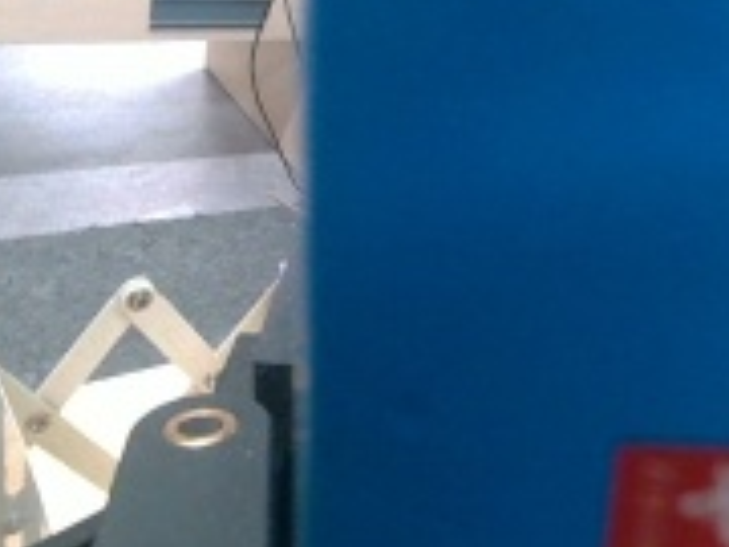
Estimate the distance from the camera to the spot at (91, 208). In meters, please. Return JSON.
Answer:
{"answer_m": 1.65}
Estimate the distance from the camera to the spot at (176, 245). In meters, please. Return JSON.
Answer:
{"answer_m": 1.61}
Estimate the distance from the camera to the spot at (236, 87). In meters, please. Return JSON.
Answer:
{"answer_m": 2.07}
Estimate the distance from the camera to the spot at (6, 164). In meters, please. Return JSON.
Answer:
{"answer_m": 1.71}
